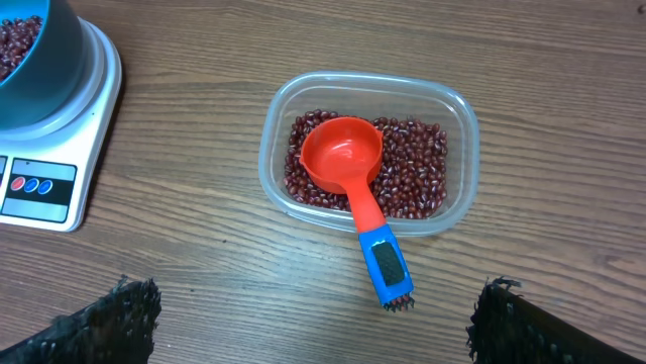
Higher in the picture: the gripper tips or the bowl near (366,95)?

The bowl near (366,95) is higher in the picture.

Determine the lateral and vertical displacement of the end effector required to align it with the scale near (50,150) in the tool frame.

It's 10.3 inches to the left and 1.3 inches down in the gripper's frame.

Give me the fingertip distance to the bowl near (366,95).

About 8.1 inches.

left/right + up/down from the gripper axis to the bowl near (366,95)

To center the bowl near (366,95) on the tool axis, the gripper moves 1.4 inches to the right and 0.9 inches up.

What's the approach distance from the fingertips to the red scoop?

Estimated 7.8 inches.

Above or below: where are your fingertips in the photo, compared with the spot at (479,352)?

The fingertips appear above the spot at (479,352) in the photo.

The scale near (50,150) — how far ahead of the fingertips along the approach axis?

It's 8.8 inches.

